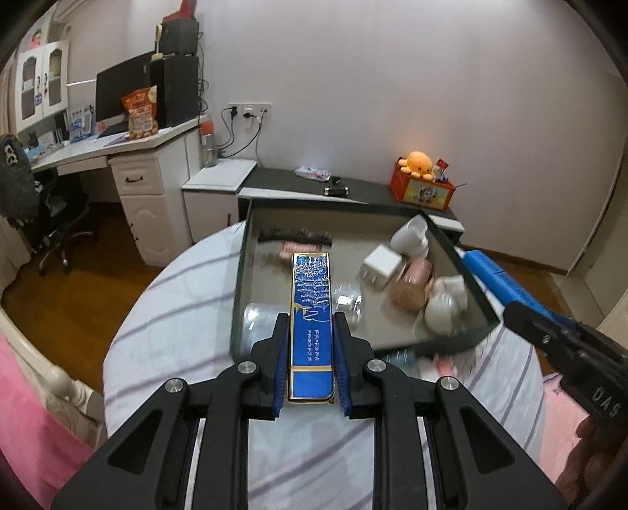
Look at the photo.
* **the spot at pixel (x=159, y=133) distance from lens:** 79.1 cm.
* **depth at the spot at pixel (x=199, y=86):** 100.3 cm.
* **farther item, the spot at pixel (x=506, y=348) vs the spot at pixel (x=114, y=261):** The spot at pixel (x=114, y=261).
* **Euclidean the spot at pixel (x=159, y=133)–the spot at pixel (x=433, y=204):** 140.3 cm.
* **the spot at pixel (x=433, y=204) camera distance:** 119.0 cm.
